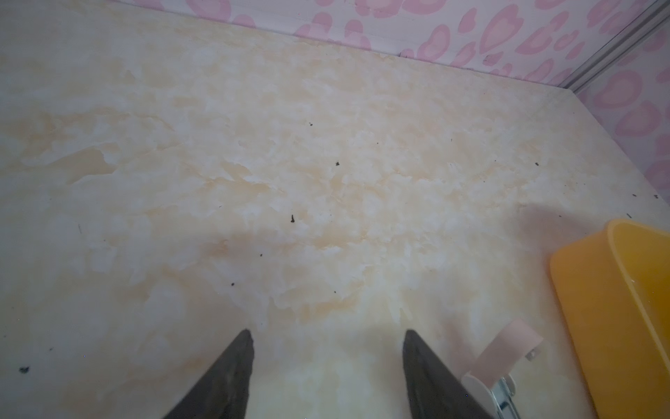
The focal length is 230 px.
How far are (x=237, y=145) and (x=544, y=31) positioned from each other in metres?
0.610

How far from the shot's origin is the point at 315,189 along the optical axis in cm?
23.4

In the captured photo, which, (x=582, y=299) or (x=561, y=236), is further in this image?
(x=561, y=236)

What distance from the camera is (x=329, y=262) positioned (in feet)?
0.670

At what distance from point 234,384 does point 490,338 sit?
23.3cm

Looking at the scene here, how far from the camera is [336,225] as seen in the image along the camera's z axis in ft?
0.729

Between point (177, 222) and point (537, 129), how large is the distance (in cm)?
56.0

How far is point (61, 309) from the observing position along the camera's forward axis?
14.5cm

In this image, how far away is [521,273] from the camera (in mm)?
257

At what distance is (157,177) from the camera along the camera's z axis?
198 millimetres

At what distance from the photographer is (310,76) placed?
311 millimetres

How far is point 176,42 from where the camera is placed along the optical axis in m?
0.274

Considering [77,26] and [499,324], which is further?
[77,26]

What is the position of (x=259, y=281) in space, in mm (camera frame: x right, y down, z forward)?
(-52, 53, 183)

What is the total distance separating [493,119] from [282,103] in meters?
0.349

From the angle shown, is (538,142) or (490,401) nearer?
(490,401)

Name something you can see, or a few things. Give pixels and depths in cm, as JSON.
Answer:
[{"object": "bare table", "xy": [289, 163], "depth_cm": 24.0}]

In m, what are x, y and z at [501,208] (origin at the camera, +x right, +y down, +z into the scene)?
(0.222, 0.000, 0.295)
